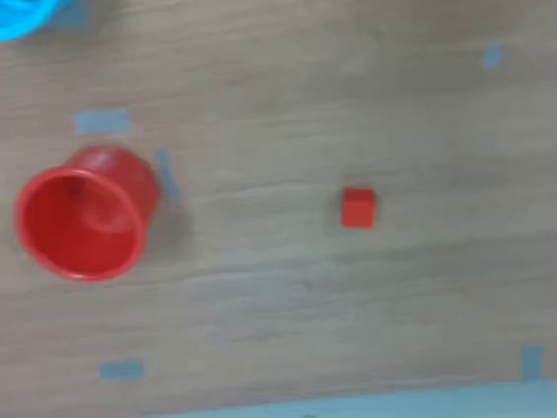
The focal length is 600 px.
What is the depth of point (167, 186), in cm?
51.0
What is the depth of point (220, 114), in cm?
48.0
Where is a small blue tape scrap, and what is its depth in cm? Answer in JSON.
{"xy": [125, 370], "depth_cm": 60.6}
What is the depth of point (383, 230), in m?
0.527
